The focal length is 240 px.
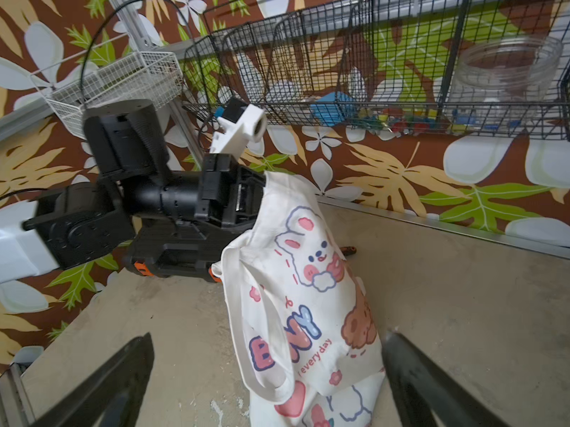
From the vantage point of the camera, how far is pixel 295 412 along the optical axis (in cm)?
29.7

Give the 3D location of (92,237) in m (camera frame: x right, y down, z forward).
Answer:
(-0.193, 0.023, 0.223)

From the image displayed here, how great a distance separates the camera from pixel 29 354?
555 millimetres

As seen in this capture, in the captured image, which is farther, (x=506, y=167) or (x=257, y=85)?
(x=257, y=85)

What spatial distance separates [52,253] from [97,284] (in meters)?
0.588

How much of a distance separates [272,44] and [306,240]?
394 millimetres

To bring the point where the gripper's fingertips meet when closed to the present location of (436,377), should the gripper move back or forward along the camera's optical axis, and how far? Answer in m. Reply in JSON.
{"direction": "back", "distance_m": 0.021}

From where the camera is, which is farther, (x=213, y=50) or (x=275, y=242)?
(x=213, y=50)

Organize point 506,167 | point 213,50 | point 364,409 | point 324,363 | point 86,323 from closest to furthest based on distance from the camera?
point 324,363
point 364,409
point 506,167
point 213,50
point 86,323

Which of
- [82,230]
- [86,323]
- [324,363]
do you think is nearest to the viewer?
[82,230]

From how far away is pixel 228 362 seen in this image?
445 millimetres

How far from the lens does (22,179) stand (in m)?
0.482

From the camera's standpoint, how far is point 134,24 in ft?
1.951

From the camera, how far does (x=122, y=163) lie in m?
0.226

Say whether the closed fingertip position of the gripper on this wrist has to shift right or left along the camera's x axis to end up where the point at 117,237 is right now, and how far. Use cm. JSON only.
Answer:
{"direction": "left", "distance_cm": 16.9}

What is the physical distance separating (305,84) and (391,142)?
20.7cm

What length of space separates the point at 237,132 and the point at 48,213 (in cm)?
20.4

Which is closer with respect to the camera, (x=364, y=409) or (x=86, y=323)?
(x=364, y=409)

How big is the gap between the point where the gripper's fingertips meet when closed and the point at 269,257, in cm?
16.6

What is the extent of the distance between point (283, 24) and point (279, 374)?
50.1cm

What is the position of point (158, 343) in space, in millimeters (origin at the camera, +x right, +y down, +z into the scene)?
(-275, 262, 497)

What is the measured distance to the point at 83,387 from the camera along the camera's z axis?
0.206 feet

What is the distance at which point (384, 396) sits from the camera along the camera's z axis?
371 millimetres

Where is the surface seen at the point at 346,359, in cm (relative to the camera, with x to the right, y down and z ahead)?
(6.9, 15.7, 28.5)

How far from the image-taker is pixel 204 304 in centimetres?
53.6

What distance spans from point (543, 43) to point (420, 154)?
0.227 metres

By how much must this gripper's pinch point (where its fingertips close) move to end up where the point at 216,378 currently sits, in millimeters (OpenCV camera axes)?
(-120, 232, 336)
